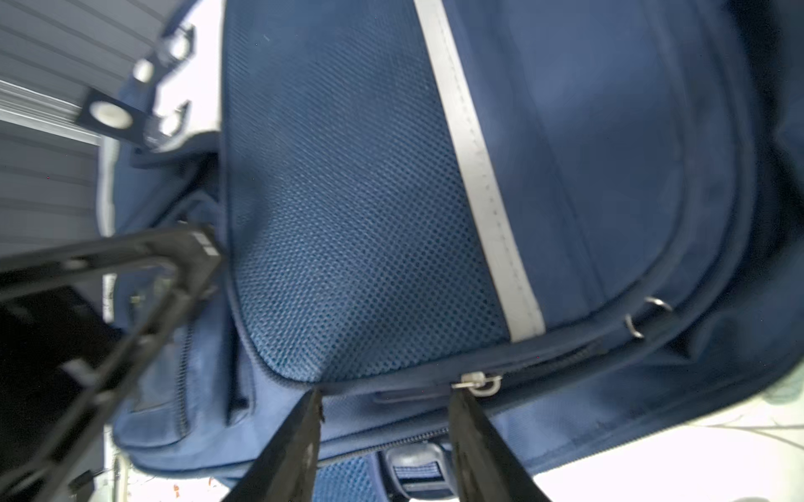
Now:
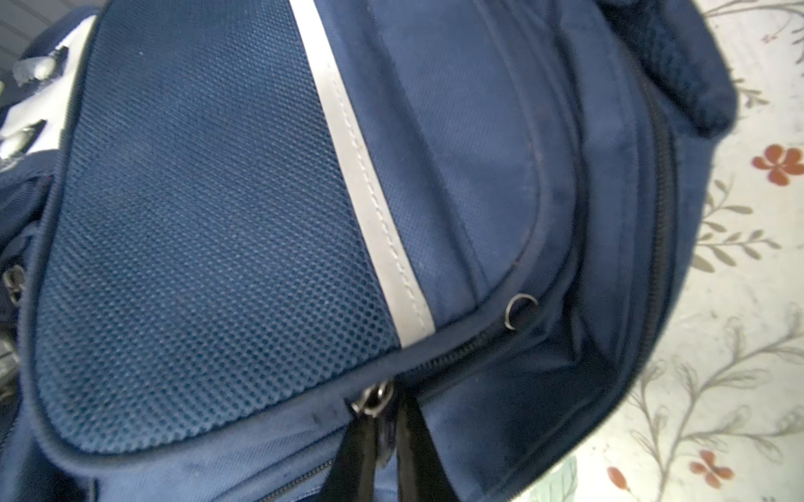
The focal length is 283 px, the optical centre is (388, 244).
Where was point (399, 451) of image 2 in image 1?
on the gripper
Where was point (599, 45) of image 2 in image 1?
out of view
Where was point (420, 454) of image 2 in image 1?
on the gripper
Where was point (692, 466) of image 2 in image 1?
out of view
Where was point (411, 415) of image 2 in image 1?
on the gripper
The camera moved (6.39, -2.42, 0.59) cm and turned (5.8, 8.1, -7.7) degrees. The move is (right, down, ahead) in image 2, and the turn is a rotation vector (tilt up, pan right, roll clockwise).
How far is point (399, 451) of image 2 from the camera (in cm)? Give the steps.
Same point in image 1: it moves with the camera, so can't triangulate
Depth by eye ≈ 6.9 cm
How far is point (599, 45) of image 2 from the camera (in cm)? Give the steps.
Same point in image 1: out of view, so can't triangulate
Depth by eye ≈ 8.4 cm
